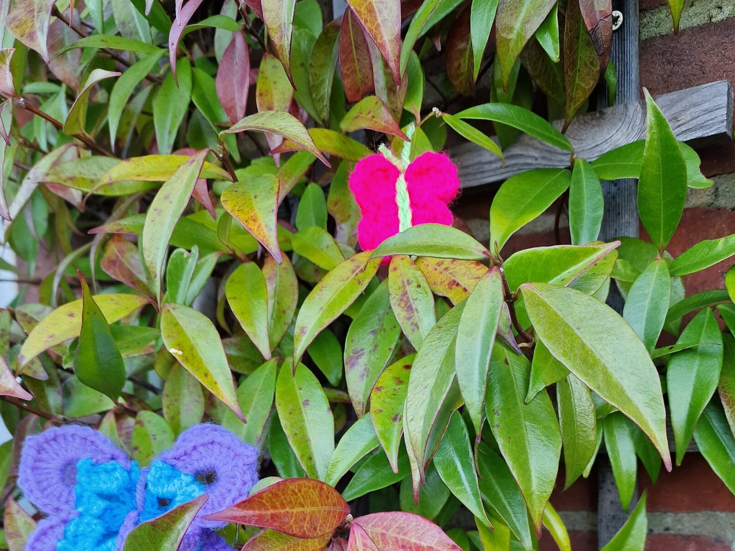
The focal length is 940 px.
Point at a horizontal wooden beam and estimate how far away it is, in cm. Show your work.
Location: (605, 134)
Edges: (460, 171), (732, 100)
Size in pixels = √((732 − 460)² + (171 − 100)²) = 281 px
Real size ≈ 14.9 cm
Depth = focal length × real size ÷ size in pixels = 940 × 14.9 ÷ 281 = 49.8 cm
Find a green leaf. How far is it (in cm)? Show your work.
Location: (601, 355)
Edges: (536, 282), (670, 469)
Size in pixels = √((670 − 536)² + (469 − 282)²) = 230 px
Real size ≈ 9.0 cm
Depth = focal length × real size ÷ size in pixels = 940 × 9.0 ÷ 230 = 36.8 cm
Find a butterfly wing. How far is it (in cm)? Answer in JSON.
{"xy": [74, 512], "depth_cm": 47.5}
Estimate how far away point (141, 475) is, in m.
0.469
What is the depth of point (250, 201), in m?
0.457
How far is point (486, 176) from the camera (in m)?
0.539
